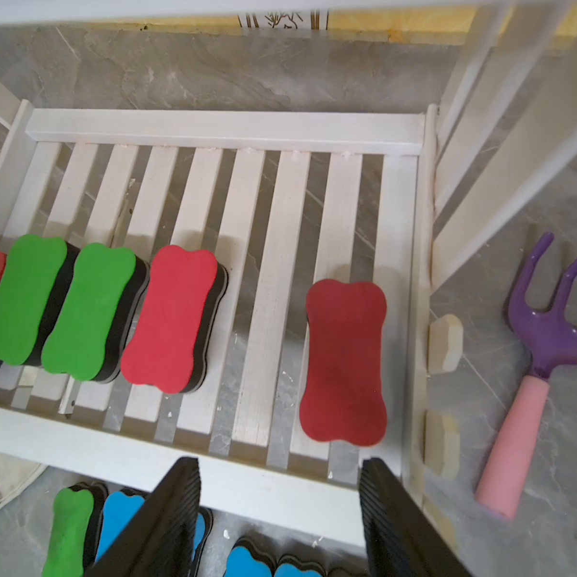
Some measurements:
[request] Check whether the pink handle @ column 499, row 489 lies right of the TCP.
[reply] Yep.
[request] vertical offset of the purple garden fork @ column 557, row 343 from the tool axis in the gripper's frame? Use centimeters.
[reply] 6.8 centimeters down.
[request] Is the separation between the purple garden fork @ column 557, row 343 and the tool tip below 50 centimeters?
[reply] Yep.
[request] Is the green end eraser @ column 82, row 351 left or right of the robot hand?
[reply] Left.
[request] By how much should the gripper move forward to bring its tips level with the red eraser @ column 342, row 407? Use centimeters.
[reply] 4.7 centimeters.
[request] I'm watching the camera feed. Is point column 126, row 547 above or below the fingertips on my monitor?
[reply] Below.
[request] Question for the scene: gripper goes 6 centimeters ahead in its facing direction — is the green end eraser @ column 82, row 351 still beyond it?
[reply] Yep.
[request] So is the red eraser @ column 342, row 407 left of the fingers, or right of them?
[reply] Right.
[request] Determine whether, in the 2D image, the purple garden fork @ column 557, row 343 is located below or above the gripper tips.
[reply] Above.
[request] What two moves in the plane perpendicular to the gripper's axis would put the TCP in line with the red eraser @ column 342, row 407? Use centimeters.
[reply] 3.0 centimeters right and 2.1 centimeters down.
